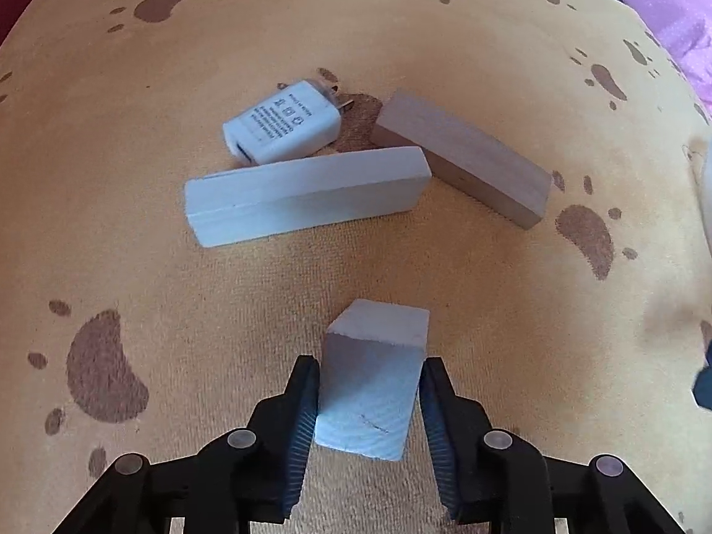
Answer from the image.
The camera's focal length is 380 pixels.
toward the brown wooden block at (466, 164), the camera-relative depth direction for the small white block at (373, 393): farther
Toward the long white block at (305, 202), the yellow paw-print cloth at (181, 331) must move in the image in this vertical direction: up.
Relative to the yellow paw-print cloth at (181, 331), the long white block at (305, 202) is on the right in the image.
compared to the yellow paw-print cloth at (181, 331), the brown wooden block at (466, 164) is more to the right in this shot.
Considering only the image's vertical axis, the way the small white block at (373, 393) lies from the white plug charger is down.
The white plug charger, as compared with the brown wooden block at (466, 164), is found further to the left in the image.
